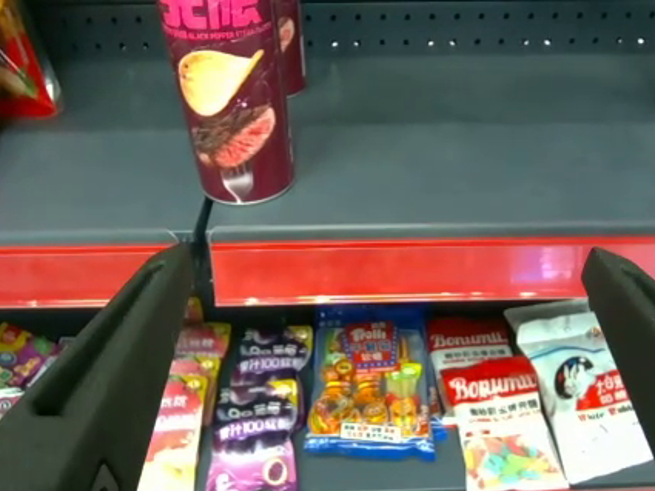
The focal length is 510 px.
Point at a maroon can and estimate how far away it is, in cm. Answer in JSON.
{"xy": [222, 31], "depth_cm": 25.6}
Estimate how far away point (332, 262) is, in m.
0.305
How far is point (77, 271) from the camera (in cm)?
30.6
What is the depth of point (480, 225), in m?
0.311
